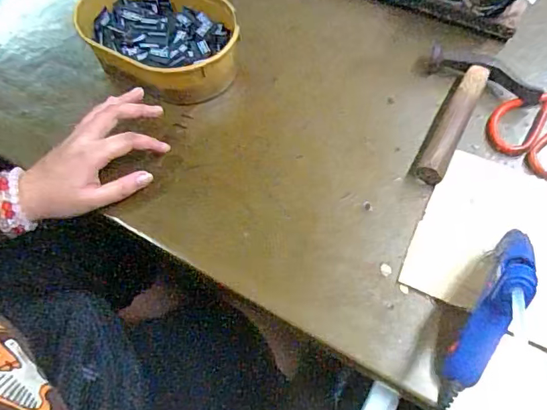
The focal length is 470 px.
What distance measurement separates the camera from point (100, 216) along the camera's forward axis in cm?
44.9

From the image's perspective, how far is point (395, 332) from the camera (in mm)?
390

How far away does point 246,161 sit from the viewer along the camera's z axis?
1.588ft

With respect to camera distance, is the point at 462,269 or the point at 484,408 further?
the point at 462,269

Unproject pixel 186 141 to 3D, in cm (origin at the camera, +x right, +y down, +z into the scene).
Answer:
(-9.2, -6.8, 49.6)

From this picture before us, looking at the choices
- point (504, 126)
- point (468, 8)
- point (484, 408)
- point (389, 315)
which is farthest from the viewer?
point (468, 8)

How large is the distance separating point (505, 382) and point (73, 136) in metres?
0.42

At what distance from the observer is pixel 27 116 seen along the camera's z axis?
1.690 feet

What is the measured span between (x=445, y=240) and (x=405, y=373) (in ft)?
0.41

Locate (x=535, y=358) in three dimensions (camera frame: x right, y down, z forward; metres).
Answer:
(0.207, 0.121, 0.368)

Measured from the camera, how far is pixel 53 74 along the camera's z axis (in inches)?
21.35

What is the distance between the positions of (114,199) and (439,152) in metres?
0.31

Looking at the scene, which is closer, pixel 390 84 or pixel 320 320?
pixel 320 320

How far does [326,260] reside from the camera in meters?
0.42

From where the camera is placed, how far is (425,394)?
362 millimetres

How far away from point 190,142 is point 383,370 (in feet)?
0.96

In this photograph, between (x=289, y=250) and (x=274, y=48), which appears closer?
(x=289, y=250)

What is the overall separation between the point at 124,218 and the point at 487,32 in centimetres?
45.9

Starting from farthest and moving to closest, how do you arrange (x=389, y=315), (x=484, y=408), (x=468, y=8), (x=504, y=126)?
(x=468, y=8) > (x=504, y=126) > (x=389, y=315) > (x=484, y=408)

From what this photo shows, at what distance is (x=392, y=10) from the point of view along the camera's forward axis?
0.57 meters

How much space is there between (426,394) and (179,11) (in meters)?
0.47

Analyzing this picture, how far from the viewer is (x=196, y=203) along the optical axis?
0.46 meters

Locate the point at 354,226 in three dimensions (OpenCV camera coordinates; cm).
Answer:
(7.6, 2.0, 43.8)
